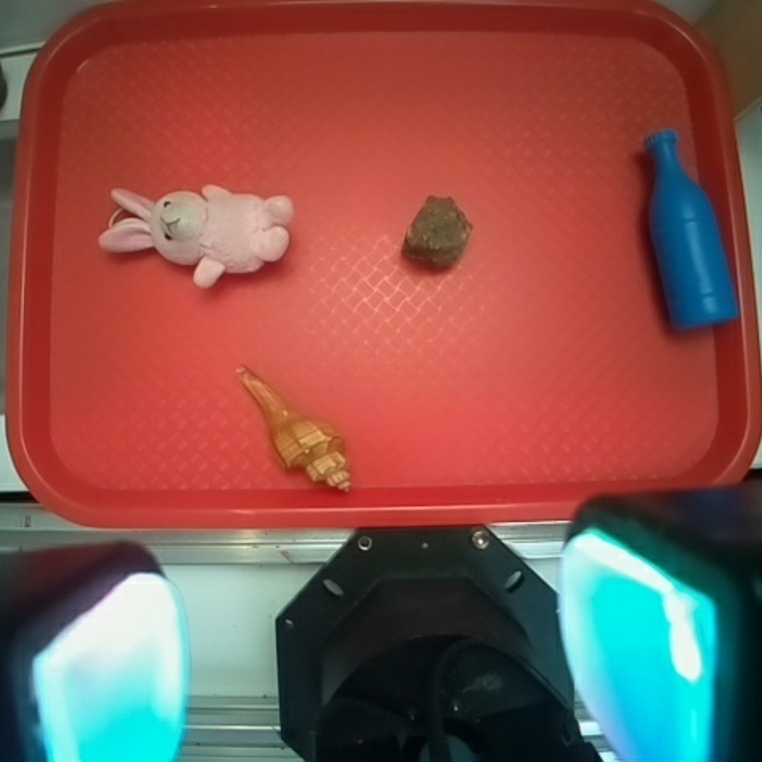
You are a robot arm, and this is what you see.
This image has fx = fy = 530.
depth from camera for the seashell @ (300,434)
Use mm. It's 259 mm away.
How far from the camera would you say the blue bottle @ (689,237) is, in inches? It's about 10.6 in away.
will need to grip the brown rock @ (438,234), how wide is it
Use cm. About 3.0 cm.
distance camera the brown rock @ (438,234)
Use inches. About 10.2 in.
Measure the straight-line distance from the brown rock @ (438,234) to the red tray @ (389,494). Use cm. Straight line: 13.6 cm.
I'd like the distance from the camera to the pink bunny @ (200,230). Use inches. It's about 10.0 in away.
